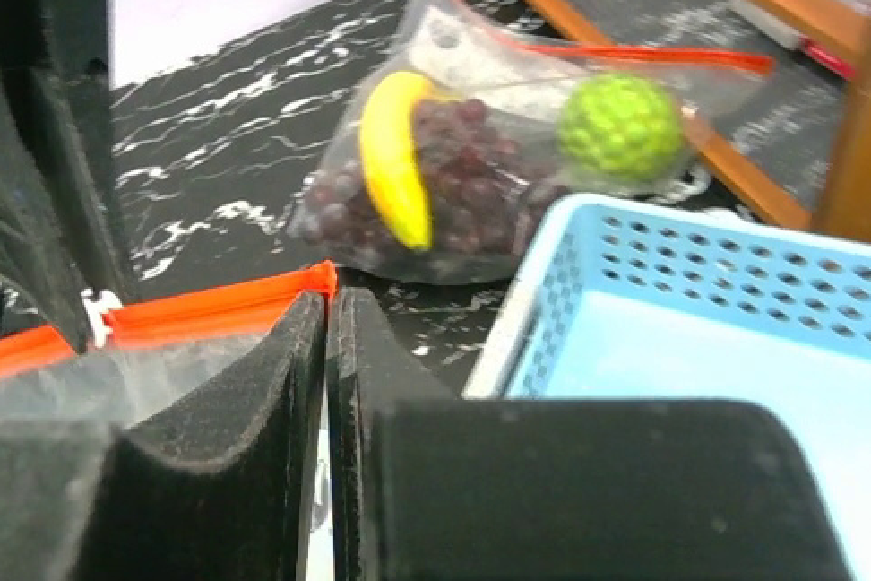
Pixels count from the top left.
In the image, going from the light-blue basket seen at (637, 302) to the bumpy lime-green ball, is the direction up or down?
up
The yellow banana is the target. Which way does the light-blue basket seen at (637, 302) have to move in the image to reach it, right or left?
left
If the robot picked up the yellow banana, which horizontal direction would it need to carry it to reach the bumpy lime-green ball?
right
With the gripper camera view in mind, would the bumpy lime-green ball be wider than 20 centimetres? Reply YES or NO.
NO
